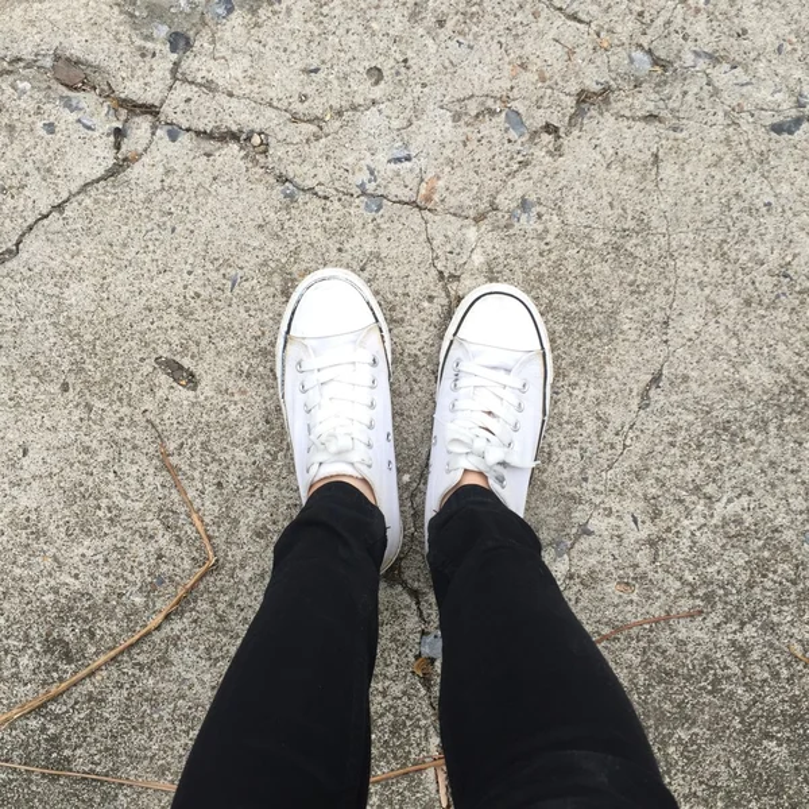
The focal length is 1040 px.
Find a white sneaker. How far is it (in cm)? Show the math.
Location: (340, 388)
Endpoints: (318, 273), (383, 569)
Span in pixels = √((383 − 318)² + (569 − 273)²) = 303 px
Real span ≈ 26.5 cm
Distance from the camera = focal length × real span / span in pixels = 1040 × 26.5 / 303 = 91.0 cm
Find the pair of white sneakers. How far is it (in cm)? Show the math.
Location: (360, 394)
Endpoints: (277, 372), (546, 413)
Span in pixels = √((546 − 277)² + (413 − 372)²) = 272 px
Real span ≈ 23.7 cm
Distance from the camera = focal length × real span / span in pixels = 1040 × 23.7 / 272 = 90.6 cm
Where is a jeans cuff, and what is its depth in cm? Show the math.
Location: (343, 498)
Endpoints: (312, 492), (378, 506)
Span in pixels = √((378 − 312)² + (506 − 492)²) = 67 px
Real span ≈ 5.5 cm
Distance from the camera = focal length × real span / span in pixels = 1040 × 5.5 / 67 = 85.4 cm
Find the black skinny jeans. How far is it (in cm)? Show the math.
Location: (488, 677)
Endpoints: (233, 661), (622, 689)
Span in pixels = √((622 − 233)² + (689 − 661)²) = 390 px
Real span ≈ 26.3 cm
Distance from the camera = focal length × real span / span in pixels = 1040 × 26.3 / 390 = 70.1 cm
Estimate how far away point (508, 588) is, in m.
0.746
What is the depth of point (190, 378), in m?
0.912
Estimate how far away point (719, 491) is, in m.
0.904
